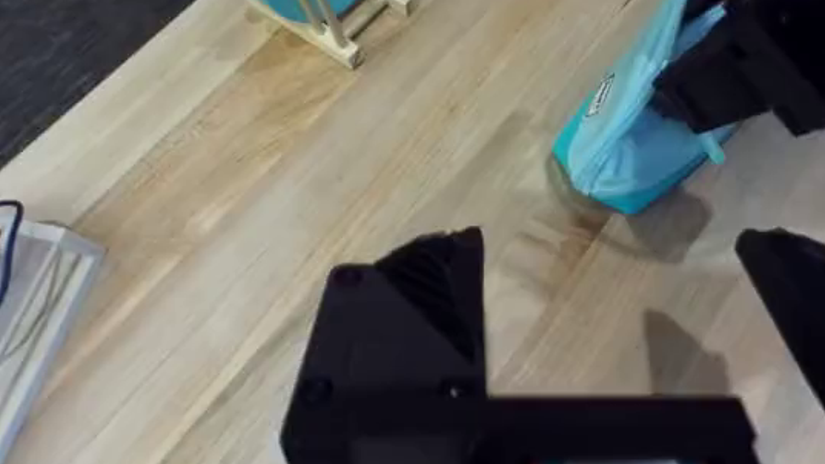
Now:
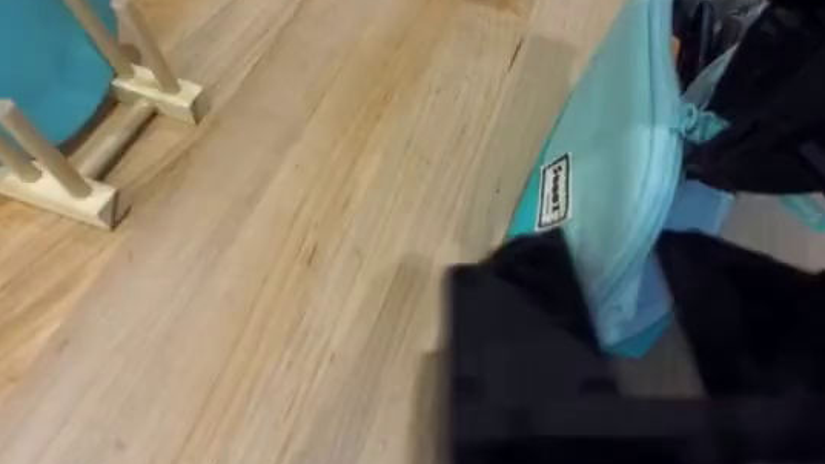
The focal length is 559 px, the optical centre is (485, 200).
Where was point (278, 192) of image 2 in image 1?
[444, 67]
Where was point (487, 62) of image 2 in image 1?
[606, 2]
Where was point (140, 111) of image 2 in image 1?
[379, 3]
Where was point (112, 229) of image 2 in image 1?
[354, 69]
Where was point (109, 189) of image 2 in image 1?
[356, 46]
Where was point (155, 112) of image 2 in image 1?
[387, 5]
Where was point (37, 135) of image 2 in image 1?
[329, 9]
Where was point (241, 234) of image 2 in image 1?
[418, 87]
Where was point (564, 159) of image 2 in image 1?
[612, 76]
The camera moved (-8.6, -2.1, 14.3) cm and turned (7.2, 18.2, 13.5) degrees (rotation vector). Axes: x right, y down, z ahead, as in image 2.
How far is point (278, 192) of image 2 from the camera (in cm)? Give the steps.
In image 1: (444, 67)
Lens distortion: small
With the camera's turn undone = (444, 67) rotated by (-7.2, -18.2, -13.5) degrees = (234, 167)
Disparity in x = 234 − 278 = -44 px
Pixels from centre = 234 − 485 = -251 px
Depth = (focal length × move right − pixels from centre × move ahead) ÷ disparity = (559 × (-8.6) − (-251) × 14.3) ÷ (-44) = (-4807.4 − (-3589.3)) ÷ (-44) = -1218.1 ÷ (-44) = 27.7 cm
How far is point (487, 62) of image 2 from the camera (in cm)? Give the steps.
In image 1: (606, 2)
Lens distortion: small
With the camera's turn undone = (606, 2) rotated by (-7.2, -18.2, -13.5) degrees = (387, 78)
Disparity in x = 387 − 487 = -100 px
Pixels from centre = 387 − 485 = -98 px
Depth = (focal length × move right − pixels from centre × move ahead) ÷ disparity = (559 × (-8.6) − (-98) × 14.3) ÷ (-100) = (-4807.4 − (-1401.4)) ÷ (-100) = -3406 ÷ (-100) = 34.1 cm
